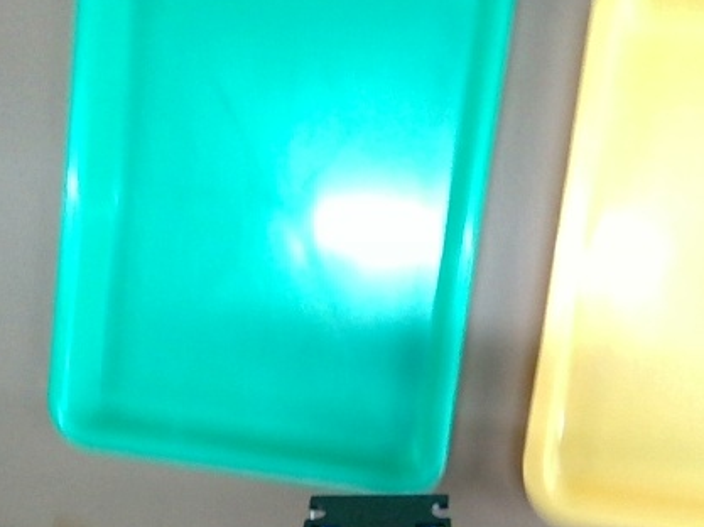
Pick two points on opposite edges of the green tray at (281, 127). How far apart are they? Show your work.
Real size ~ 25.2 cm
Edge pixels: (64, 193), (478, 223)
Size in pixels = sqrt((478 - 64)**2 + (223 - 193)**2) = 415 px
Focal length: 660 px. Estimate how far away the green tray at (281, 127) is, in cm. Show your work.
Distance from the camera = focal length * real size / size in pixels = 660 * 25.2 / 415 = 40.1 cm
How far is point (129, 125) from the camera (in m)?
0.409
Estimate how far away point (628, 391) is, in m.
0.410
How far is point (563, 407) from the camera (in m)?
0.410
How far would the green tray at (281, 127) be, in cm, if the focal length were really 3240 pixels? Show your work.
Distance from the camera = focal length * real size / size in pixels = 3240 * 25.2 / 415 = 196.7 cm
